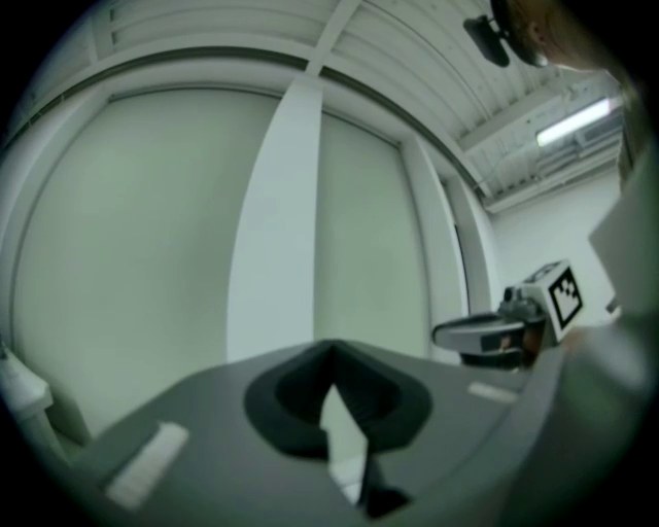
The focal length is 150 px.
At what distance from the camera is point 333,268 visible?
61.2cm

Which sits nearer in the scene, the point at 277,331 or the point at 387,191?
the point at 277,331

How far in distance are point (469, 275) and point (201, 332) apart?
1.931m

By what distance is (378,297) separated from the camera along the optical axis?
2.195 feet

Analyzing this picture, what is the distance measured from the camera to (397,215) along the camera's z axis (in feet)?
2.824

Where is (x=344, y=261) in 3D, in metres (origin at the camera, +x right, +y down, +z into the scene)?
(0.059, -0.007, 0.638)

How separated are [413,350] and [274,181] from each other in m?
0.961

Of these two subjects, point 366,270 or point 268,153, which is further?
point 366,270

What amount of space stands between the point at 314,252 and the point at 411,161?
111.4cm

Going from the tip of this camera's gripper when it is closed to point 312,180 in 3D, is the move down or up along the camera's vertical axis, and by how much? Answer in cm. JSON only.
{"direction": "up", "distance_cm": 32.4}

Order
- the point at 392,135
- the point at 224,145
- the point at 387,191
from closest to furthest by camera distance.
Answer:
the point at 224,145 < the point at 387,191 < the point at 392,135

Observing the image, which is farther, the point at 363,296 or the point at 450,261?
the point at 450,261

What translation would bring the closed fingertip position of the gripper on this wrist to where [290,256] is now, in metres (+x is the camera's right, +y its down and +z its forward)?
(-0.107, -0.071, 0.276)

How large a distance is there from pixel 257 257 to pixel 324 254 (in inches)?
11.91

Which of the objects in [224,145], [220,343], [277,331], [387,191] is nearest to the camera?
[277,331]

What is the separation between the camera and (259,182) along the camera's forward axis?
38.8cm

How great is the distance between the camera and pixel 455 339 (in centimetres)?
13.5

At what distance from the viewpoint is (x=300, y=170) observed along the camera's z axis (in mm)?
455

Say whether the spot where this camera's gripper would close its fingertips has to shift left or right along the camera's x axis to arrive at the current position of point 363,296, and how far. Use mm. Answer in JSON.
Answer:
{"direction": "right", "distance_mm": 135}

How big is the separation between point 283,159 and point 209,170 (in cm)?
32.0

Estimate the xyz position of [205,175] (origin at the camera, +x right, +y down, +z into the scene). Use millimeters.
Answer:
(-475, -337, 450)

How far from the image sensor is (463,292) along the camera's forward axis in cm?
68.9

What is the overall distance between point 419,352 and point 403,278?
425mm

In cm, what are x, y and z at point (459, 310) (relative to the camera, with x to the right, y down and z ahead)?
(68.9, 24.9, 66.6)

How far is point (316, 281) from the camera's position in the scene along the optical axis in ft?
1.881

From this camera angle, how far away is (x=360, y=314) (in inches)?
24.27

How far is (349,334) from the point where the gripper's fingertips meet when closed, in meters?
0.524
